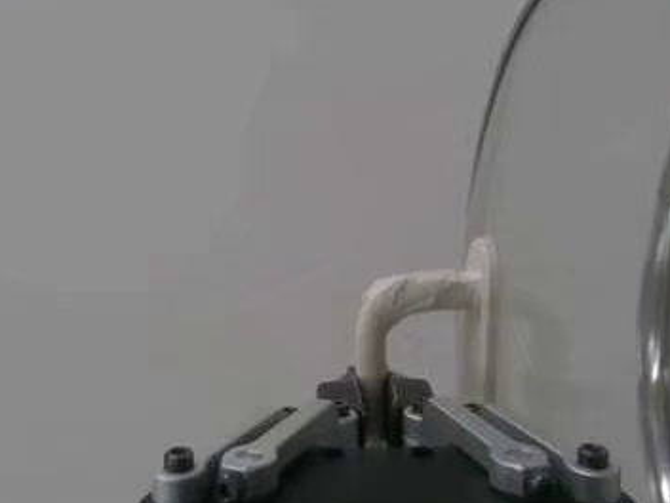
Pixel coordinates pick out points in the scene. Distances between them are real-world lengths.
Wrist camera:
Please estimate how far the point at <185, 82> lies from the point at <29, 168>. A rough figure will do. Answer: approx. 16 cm
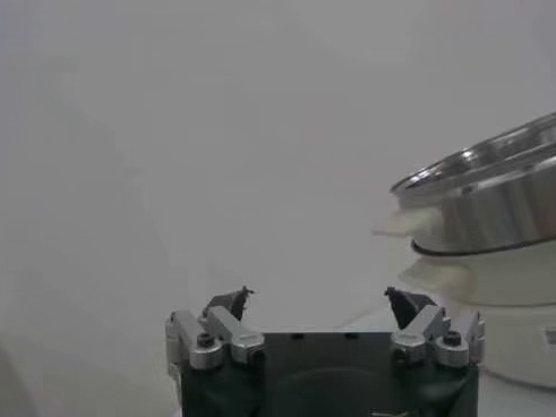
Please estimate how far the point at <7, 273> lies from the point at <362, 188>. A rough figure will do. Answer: approx. 61 cm
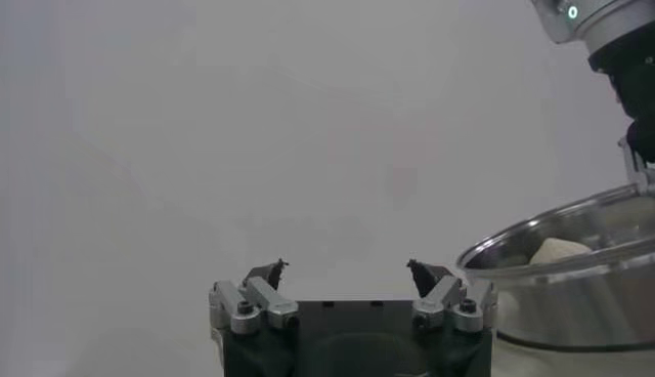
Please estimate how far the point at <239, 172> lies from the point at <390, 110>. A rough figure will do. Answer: approx. 31 cm
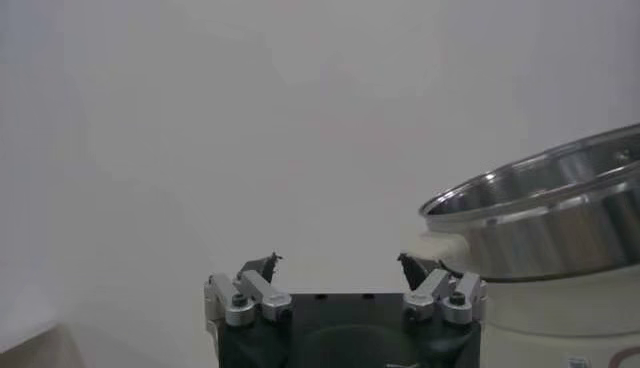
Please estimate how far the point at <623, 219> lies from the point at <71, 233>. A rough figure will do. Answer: approx. 77 cm
